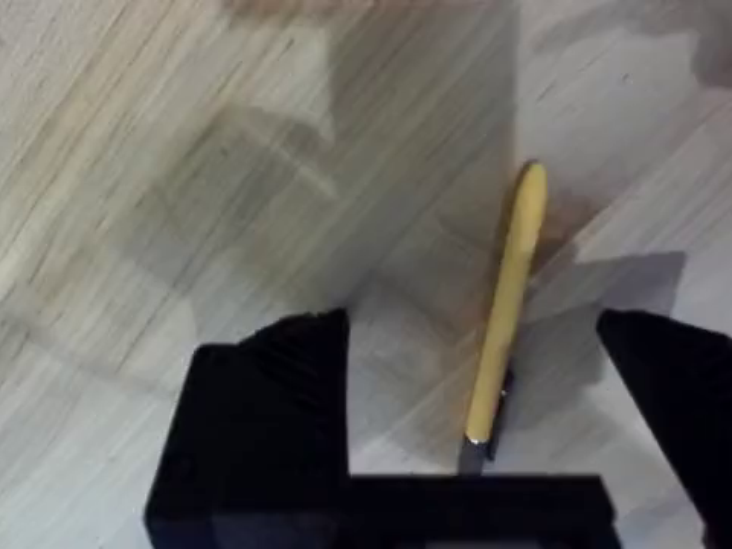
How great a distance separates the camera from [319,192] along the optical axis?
0.610 feet

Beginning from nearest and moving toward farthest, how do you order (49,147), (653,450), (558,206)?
(49,147) → (558,206) → (653,450)

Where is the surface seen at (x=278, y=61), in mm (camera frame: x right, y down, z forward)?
(-27, -64, 168)

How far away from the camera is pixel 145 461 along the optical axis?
22.3 centimetres

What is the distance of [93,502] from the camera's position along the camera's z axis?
22.9 centimetres

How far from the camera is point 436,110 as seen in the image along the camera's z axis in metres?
0.180

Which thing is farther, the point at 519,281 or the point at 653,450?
the point at 653,450

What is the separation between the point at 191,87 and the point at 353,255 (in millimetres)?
75

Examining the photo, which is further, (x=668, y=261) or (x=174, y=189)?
(x=668, y=261)

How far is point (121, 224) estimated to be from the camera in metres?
0.182

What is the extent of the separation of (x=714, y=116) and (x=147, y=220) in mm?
193

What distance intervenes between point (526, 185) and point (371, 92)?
6.0 centimetres

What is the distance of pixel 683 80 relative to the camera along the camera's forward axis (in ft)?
0.608

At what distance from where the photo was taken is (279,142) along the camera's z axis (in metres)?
0.177

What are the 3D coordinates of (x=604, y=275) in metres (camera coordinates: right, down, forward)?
(0.090, 0.000, 0.213)

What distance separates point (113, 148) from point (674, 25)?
180mm

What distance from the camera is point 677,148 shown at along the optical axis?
7.68 inches

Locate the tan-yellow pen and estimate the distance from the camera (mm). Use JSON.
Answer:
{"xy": [505, 305], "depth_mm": 204}
